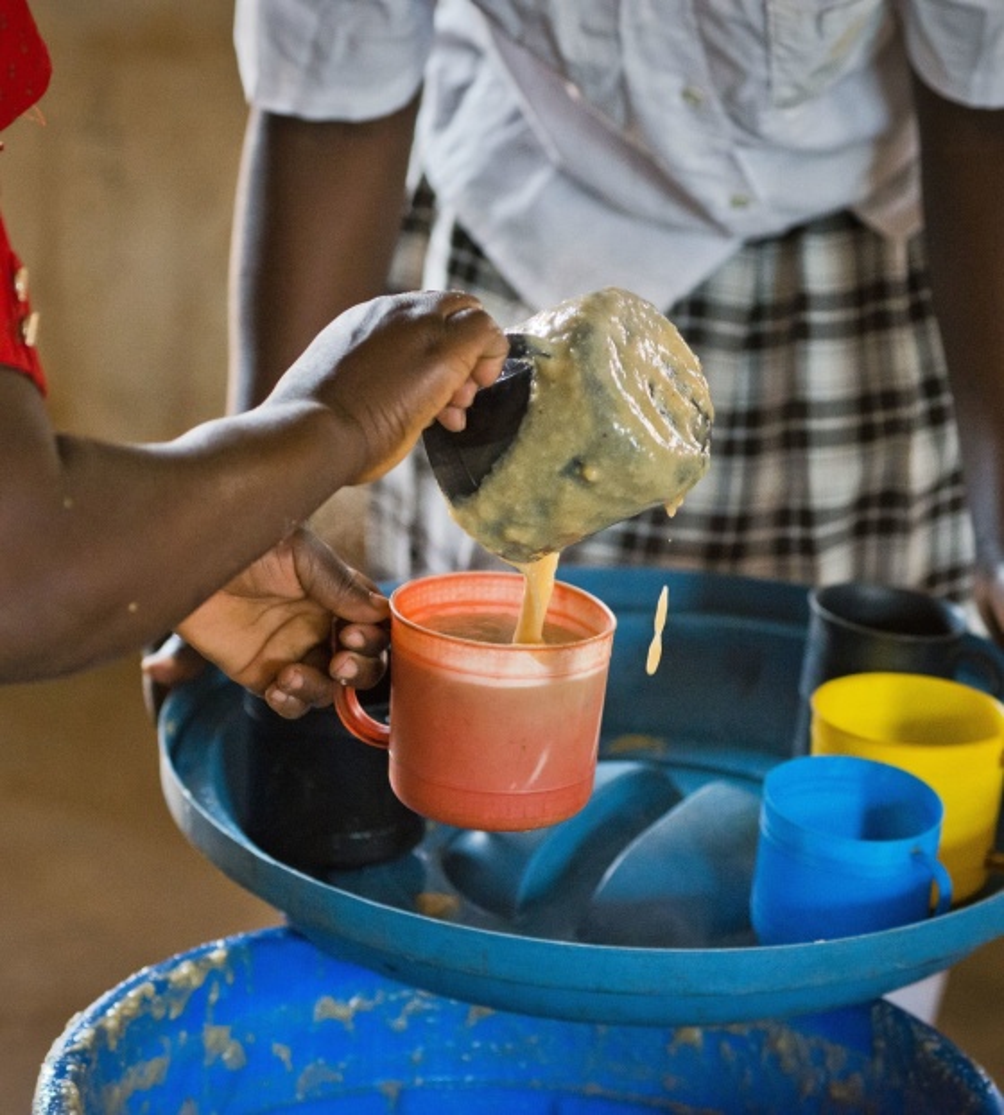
**Could you tell me the width of the blue plastic cup near (x=845, y=850)?
[A] 18.4 cm [B] 12.6 cm [C] 8.6 cm**
C

**At what distance from the camera does the orange plastic mug appear?
[A] 98.2 cm [B] 49.0 cm [C] 24.5 cm [D] 12.2 cm**
A

**What's the range from the camera to the checkered wrap skirt?
[A] 87.4 cm [B] 149.1 cm**
B

**For my lab report, what is the width of the orange plastic mug?
[A] 7.4 cm [B] 5.0 cm [C] 10.9 cm [D] 16.1 cm**
C

